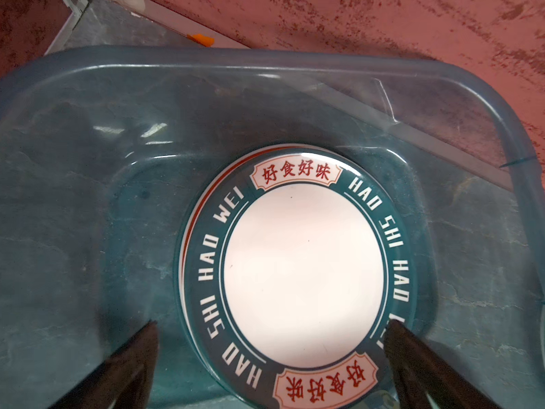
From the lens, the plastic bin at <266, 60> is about 14.5 cm away.
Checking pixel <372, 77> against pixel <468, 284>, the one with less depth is pixel <372, 77>.
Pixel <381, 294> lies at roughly 19.5 cm from the camera.
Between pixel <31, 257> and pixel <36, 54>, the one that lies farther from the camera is pixel <36, 54>.
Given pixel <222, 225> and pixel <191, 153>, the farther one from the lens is pixel <191, 153>.
